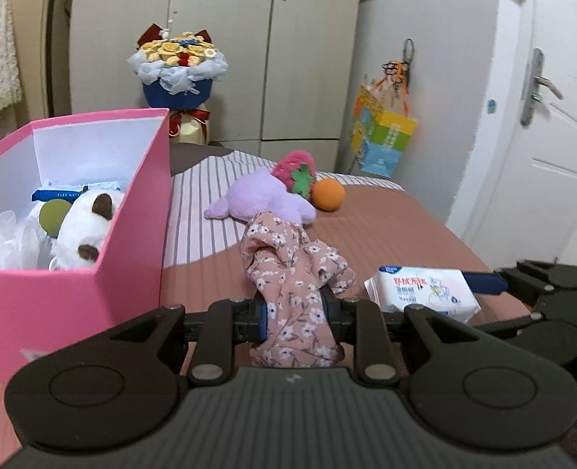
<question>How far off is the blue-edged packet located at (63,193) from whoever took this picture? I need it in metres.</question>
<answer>roughly 0.248 m</answer>
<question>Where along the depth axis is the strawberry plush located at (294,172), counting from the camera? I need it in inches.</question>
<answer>roughly 14.2 in</answer>
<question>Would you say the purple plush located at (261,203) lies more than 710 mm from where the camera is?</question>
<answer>no</answer>
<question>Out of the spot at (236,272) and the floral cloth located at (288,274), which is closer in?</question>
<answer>the floral cloth located at (288,274)</answer>
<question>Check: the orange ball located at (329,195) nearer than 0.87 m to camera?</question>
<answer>yes</answer>
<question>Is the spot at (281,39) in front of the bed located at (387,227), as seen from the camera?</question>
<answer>no</answer>
